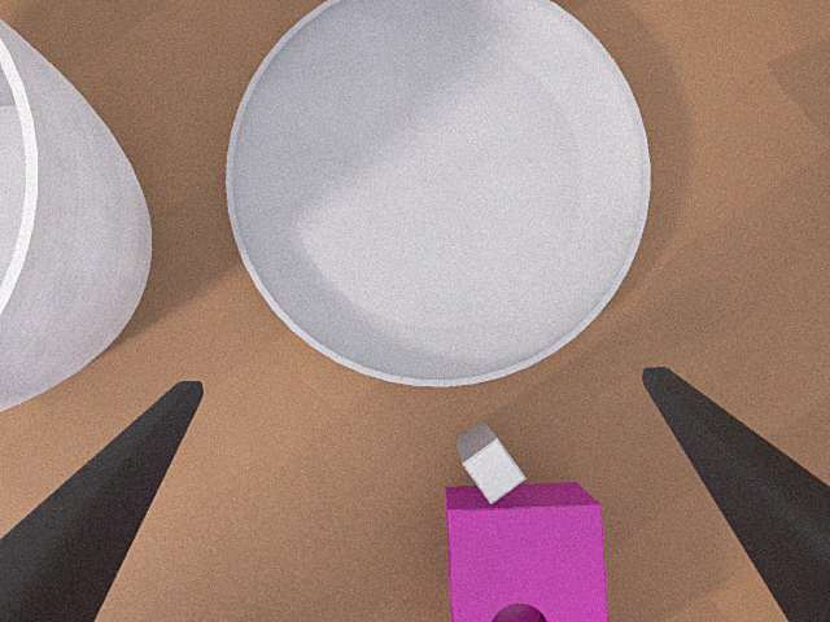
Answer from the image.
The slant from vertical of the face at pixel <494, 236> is 90 degrees.
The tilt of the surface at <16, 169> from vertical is 90 degrees.
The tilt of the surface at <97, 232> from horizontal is 86 degrees.
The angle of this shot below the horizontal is 86 degrees.
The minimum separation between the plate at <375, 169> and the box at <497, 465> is 15 mm.
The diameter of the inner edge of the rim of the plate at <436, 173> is 158 mm.
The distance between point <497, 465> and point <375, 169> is 127 mm.
